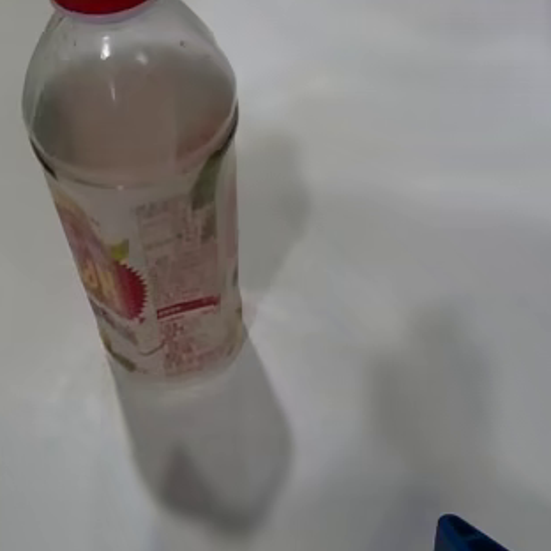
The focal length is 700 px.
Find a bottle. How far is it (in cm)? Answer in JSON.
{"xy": [131, 117], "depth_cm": 19.6}
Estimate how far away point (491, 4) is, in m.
0.45
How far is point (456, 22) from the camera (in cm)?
44.6
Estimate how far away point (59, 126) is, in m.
0.20
